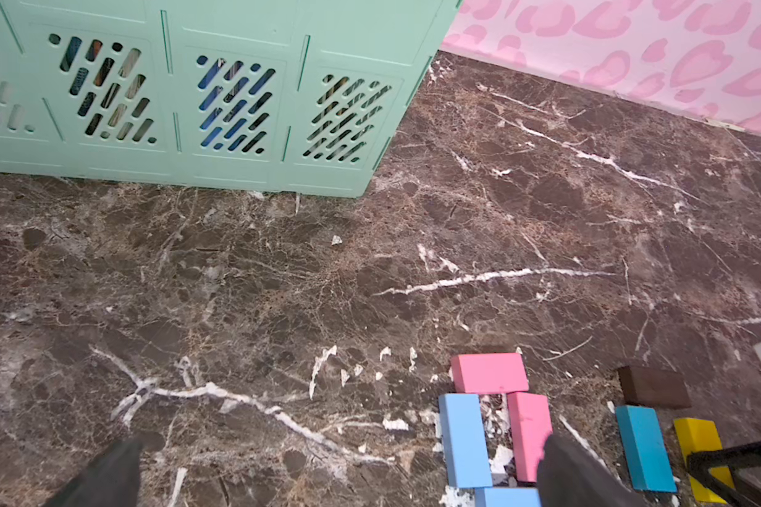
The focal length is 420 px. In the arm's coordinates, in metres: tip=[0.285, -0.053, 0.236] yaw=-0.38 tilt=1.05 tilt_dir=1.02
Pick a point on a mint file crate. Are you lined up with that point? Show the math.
Mint file crate: pixel (147, 15)
Spot straight below the gripper: (245, 485)
Gap right in the image ≈ -0.094 m
Gap up in the image ≈ 0.205 m
Image right, in the arm's axes = (cos(yaw), sin(yaw)) = (cos(-0.38), sin(-0.38)) = (0.929, -0.371)
Image up, in the arm's axes = (-sin(yaw), cos(yaw)) = (0.371, 0.929)
Move = gap right × image right + gap up × image up = -0.094 × (0.929, -0.371) + 0.205 × (0.371, 0.929) = (-0.011, 0.225) m
Target = tip + move = (0.285, -0.053) + (-0.011, 0.225) = (0.274, 0.172) m
Distance to move = √((-0.011)² + 0.225²) = 0.225 m
Lined up (within 0.02 m)? 0.225 ≥ 0.02, so no
